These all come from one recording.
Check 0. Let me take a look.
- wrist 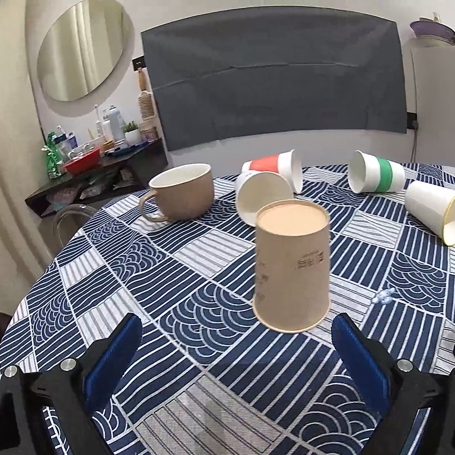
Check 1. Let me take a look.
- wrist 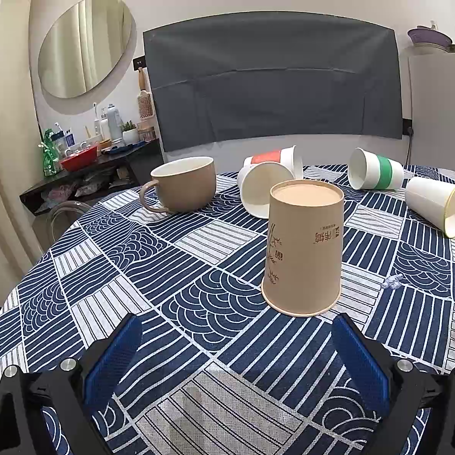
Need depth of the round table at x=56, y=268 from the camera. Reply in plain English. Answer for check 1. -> The z-distance from the camera to the round table at x=56, y=268 is 0.271 meters.
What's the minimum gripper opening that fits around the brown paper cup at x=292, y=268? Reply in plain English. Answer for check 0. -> A grasp on the brown paper cup at x=292, y=268 requires a jaw opening of about 0.054 meters.
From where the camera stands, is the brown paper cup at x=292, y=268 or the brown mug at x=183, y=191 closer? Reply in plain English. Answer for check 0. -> Depth-wise, of the brown paper cup at x=292, y=268 and the brown mug at x=183, y=191, the nearer is the brown paper cup.
